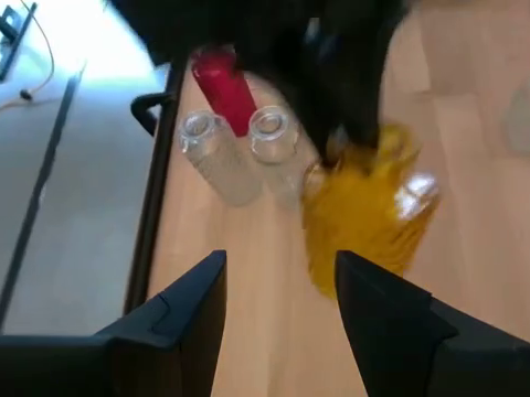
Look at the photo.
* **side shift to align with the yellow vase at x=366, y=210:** 5 cm to the right
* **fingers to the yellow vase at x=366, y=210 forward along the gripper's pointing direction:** 6 cm
